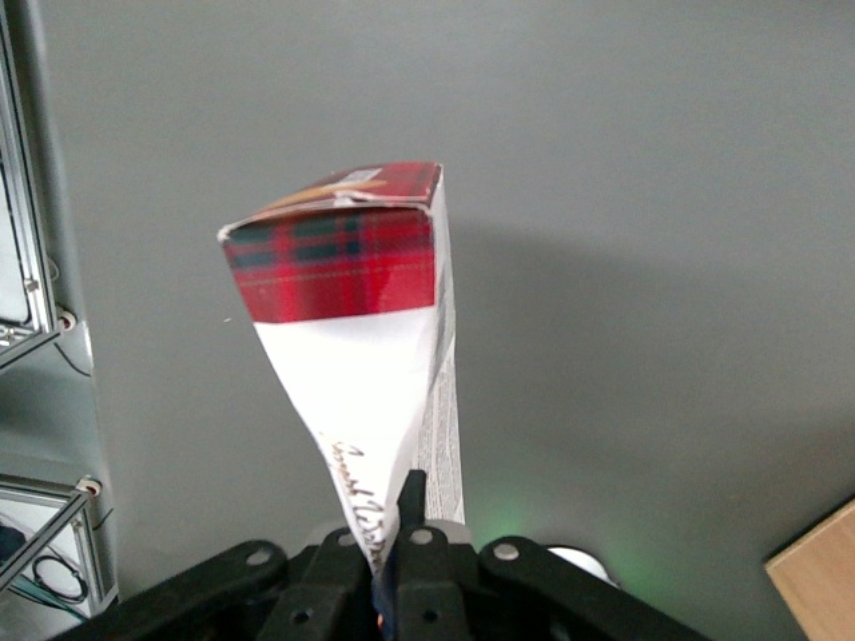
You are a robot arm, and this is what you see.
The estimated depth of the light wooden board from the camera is 640mm.
